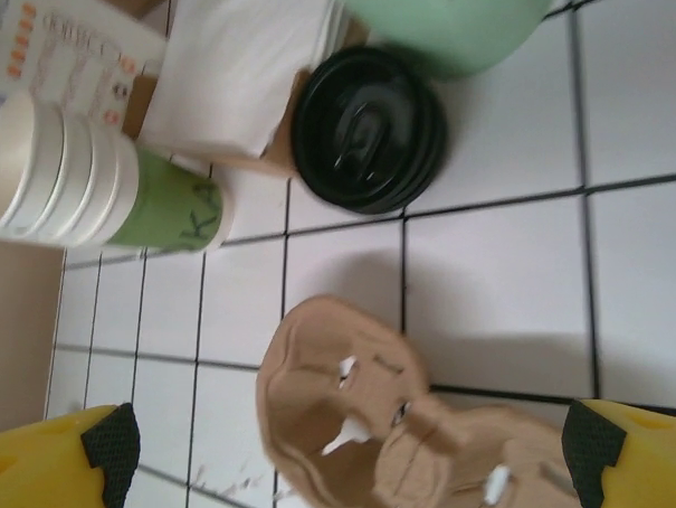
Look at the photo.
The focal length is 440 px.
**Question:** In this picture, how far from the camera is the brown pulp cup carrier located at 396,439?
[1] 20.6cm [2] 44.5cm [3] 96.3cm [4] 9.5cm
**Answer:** 1

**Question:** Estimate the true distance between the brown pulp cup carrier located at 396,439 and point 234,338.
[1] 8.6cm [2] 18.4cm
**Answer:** 2

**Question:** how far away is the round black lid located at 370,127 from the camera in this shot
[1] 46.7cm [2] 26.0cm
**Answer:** 2

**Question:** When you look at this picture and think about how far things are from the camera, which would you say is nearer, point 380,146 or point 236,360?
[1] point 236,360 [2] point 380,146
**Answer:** 2

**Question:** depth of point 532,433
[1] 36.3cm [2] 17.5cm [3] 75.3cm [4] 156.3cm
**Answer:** 2

